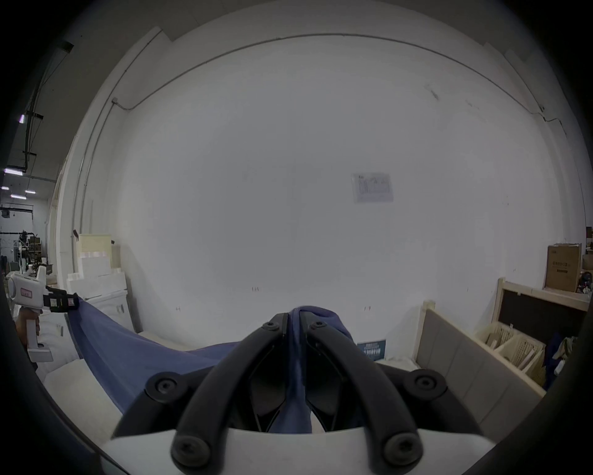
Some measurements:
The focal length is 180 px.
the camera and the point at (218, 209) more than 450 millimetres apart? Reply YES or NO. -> YES
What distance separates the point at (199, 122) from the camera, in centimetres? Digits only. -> 102.8
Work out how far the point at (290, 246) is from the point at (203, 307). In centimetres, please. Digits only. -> 70.4
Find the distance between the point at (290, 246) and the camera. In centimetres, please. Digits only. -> 91.0
